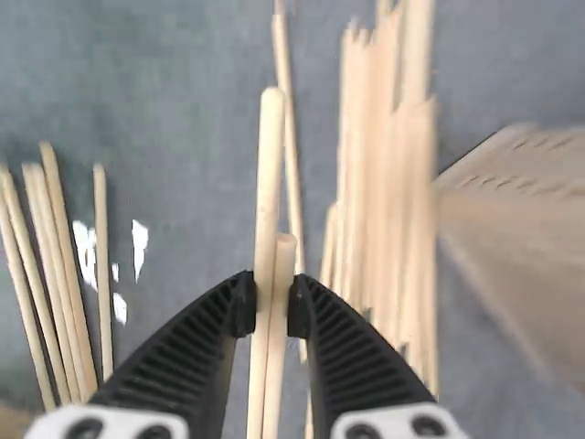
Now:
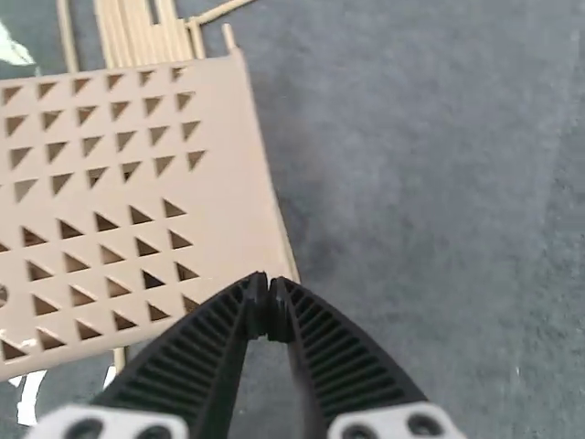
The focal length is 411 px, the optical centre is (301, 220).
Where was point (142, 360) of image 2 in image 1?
on the gripper
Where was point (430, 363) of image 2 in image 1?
out of view
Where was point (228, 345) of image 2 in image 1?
on the gripper
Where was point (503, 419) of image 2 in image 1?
out of view
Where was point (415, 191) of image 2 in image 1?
out of view
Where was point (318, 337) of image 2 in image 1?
on the gripper
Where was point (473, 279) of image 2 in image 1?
out of view
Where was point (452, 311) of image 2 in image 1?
out of view
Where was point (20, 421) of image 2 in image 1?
out of view
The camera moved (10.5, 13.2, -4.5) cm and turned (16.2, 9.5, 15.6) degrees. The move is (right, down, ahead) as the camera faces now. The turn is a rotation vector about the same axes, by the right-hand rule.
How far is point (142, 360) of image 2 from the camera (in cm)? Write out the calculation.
In image 1: it moves with the camera, so can't triangulate
Estimated depth ~ 9.0 cm
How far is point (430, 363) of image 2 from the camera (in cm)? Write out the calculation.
In image 1: out of view, so can't triangulate
Estimated depth ~ 28.5 cm
